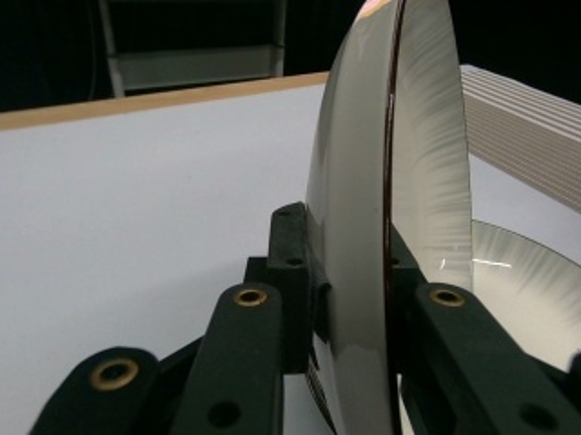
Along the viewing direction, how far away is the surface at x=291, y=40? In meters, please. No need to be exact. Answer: It's roughly 1.94 meters from the lens.
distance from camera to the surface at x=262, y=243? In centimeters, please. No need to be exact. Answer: The camera is 28 centimeters from the surface at x=262, y=243.
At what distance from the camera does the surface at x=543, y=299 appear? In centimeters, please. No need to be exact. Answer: I'd say 24 centimeters.
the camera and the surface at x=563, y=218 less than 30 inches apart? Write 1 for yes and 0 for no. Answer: 1
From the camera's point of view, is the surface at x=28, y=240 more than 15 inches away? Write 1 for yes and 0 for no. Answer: 0
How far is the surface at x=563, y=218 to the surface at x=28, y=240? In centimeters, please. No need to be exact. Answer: About 42 centimeters, straight-line.
